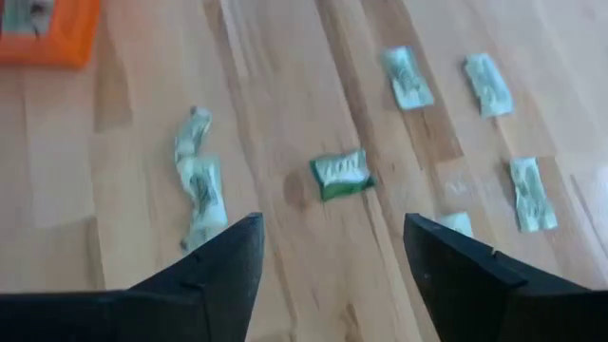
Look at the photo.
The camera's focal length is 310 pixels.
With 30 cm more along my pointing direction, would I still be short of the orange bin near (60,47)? no
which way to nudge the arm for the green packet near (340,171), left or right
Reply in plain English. With respect to the fingers, the green packet near (340,171) is located on the right.
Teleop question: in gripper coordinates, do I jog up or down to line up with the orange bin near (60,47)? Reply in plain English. For pointing at the orange bin near (60,47), the required vertical shift in the gripper's frame is up.
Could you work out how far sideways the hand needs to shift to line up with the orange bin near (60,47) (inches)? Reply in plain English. With respect to the gripper tips, the lateral displacement of the orange bin near (60,47) is 7.6 in to the left.
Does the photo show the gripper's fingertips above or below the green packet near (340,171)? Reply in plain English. The gripper's fingertips appear below the green packet near (340,171) in the photo.
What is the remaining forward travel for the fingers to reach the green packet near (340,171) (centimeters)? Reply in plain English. The gripper's remaining advance to be level with the green packet near (340,171) is 14.2 cm.
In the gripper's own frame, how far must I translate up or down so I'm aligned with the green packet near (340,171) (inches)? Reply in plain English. The up/down offset of the green packet near (340,171) from the tool axis, in the gripper's frame, is 1.3 in down.
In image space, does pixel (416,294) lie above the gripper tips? No.
